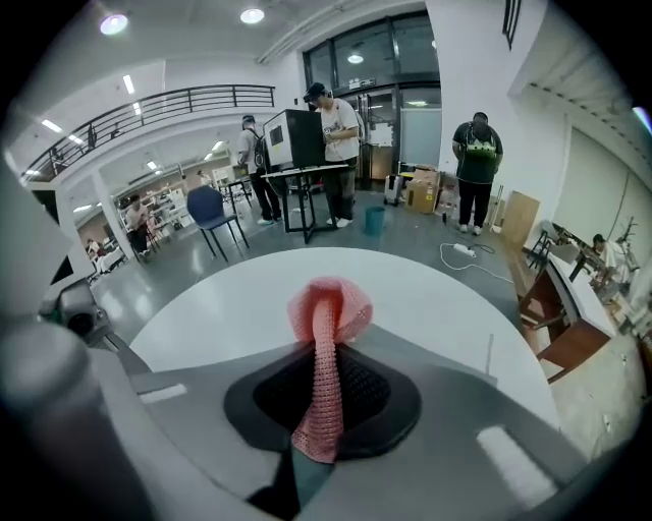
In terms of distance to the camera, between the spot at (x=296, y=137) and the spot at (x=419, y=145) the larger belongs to the spot at (x=419, y=145).
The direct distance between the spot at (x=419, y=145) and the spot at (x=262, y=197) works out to 11.1 ft.
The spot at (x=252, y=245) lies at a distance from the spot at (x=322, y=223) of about 3.3 ft.
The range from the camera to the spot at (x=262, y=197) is 7.0 ft.
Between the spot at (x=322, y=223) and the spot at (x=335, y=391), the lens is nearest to the spot at (x=335, y=391).
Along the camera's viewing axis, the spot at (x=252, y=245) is 6.1 ft out.
